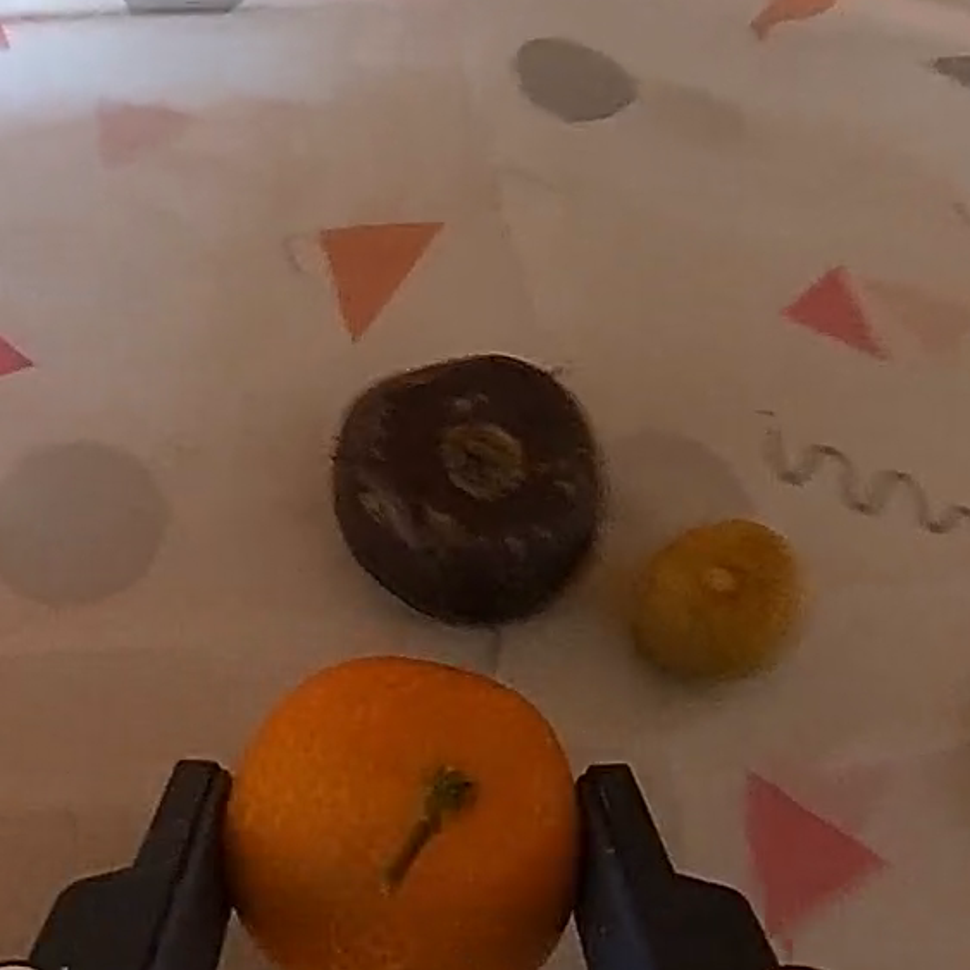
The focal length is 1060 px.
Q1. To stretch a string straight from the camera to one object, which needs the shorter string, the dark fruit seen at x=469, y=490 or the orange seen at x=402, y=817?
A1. the orange

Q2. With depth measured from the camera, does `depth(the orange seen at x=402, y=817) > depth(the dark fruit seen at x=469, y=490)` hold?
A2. no

